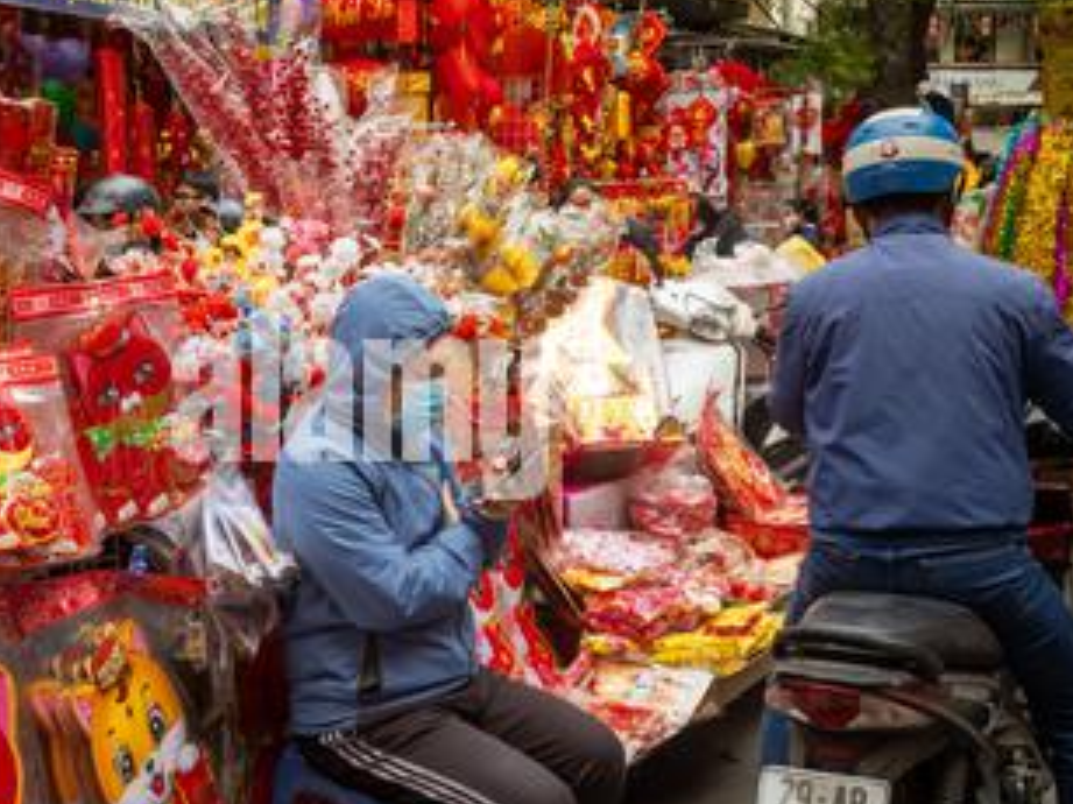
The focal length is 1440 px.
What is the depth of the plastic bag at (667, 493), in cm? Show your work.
Edges: (627, 497), (718, 497)
Actual size ≈ 30.8 cm
Size in the image = 718 − 627 = 91 px
Distance = focal length × actual size ÷ size in the image = 1440 × 30.8 ÷ 91 = 487.4 cm
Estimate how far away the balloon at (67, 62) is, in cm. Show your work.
Edges: (38, 58), (90, 58)
Actual size ≈ 20.5 cm
Size in the image = 90 − 38 = 52 px
Distance = focal length × actual size ÷ size in the image = 1440 × 20.5 ÷ 52 = 567.7 cm
